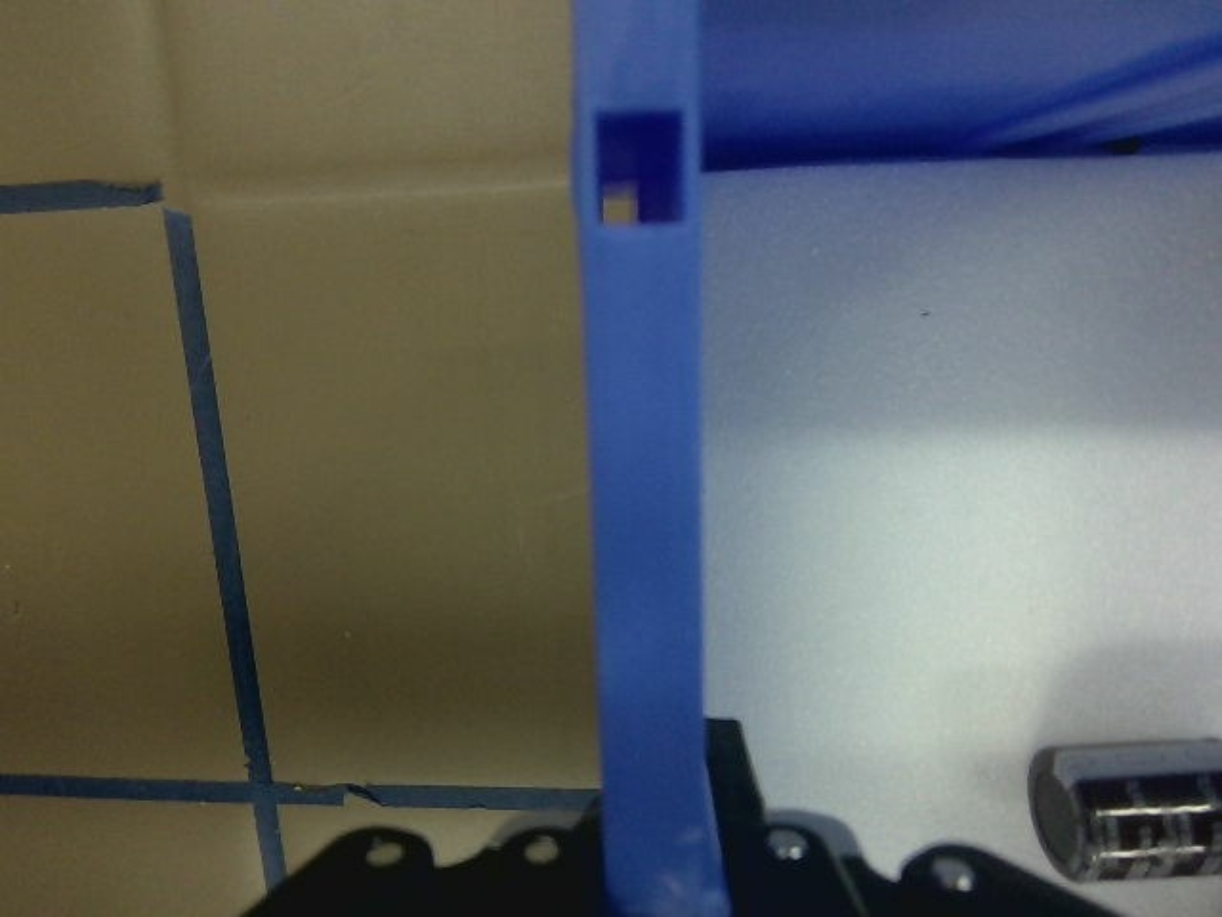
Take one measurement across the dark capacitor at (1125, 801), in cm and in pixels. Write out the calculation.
Actual span ≈ 4.4 cm
Edge pixels: (1123, 741), (1128, 879)
Apparent span = sqrt((1128 - 1123)^2 + (879 - 741)^2) = 138 px
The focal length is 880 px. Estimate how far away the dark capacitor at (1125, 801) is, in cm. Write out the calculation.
Distance = focal length * actual span / apparent span = 880 * 4.4 / 138 = 28.1 cm
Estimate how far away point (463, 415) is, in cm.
32.1
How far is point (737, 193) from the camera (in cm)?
27.0
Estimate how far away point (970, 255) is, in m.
0.27
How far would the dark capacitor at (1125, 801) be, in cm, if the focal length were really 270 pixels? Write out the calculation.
Distance = focal length * actual span / apparent span = 270 * 4.4 / 138 = 8.6 cm
